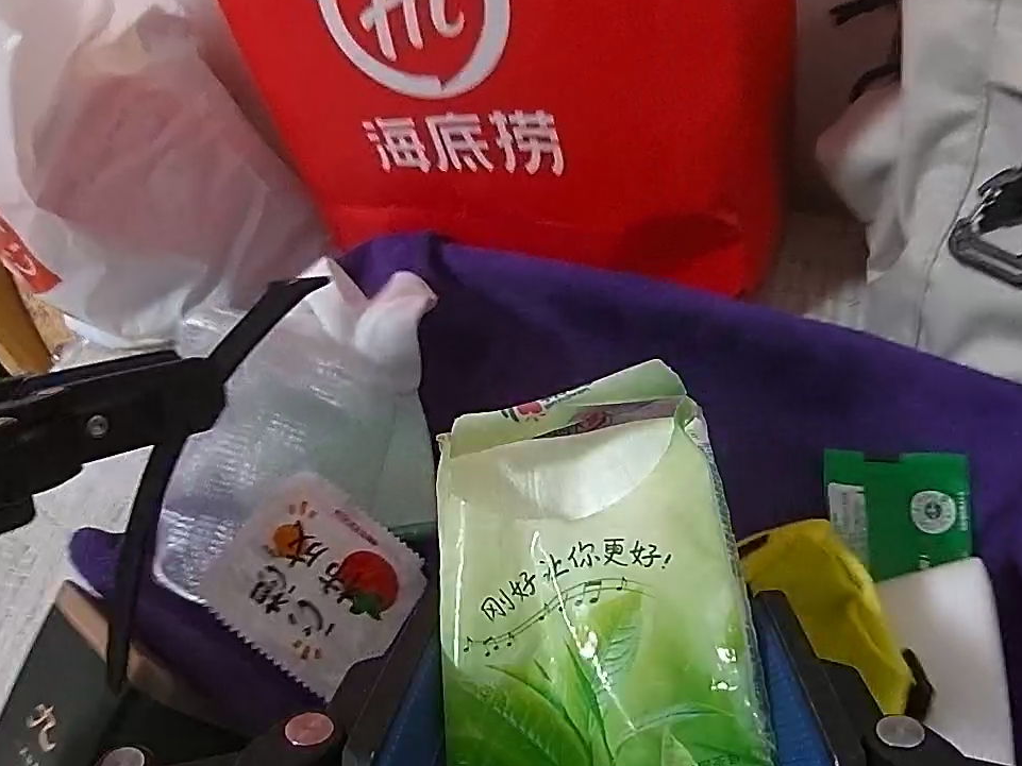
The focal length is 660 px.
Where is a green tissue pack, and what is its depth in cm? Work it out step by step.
Pixel: (601, 597)
Endpoints: (440, 640), (742, 585)
Size in the image = √((742 - 440)² + (640 - 585)²) = 307 px
Real size ≈ 5.0 cm
Distance from the camera = focal length × real size / size in the image = 660 × 5.0 / 307 = 10.7 cm
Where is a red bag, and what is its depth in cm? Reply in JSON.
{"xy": [506, 11], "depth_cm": 18.2}
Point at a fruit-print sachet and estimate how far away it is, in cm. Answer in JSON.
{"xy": [314, 574], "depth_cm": 20.0}
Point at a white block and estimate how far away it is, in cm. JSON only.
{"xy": [964, 648], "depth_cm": 13.9}
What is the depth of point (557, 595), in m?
0.101
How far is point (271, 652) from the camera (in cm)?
19.1
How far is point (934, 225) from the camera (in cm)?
20.3
